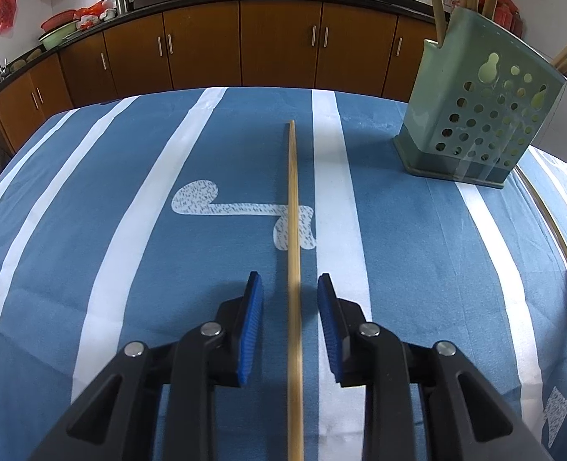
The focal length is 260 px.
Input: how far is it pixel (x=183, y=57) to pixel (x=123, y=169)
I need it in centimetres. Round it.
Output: About 118 centimeters
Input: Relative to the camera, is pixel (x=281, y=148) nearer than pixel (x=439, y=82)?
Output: No
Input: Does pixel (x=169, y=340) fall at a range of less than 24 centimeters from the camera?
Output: Yes
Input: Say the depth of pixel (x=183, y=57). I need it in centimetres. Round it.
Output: About 98 centimeters
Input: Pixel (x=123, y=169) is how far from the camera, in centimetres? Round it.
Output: About 18 centimeters
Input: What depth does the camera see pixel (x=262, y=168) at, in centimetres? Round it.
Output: About 19 centimeters
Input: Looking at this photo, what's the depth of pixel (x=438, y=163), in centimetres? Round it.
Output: About 18 centimeters
